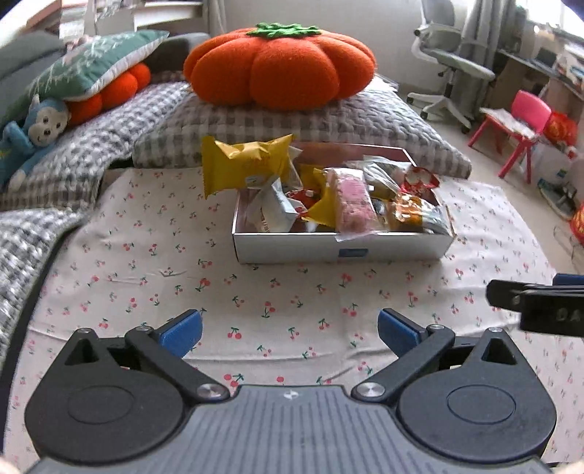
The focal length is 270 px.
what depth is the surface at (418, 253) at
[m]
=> About 0.293 m.
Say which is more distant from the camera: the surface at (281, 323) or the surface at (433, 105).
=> The surface at (433, 105).
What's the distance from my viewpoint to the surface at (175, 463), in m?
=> About 0.035 m.
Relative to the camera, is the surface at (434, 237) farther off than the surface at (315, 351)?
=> Yes.
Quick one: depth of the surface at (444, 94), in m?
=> About 1.476 m.
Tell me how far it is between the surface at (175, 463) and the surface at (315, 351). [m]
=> About 0.213 m.
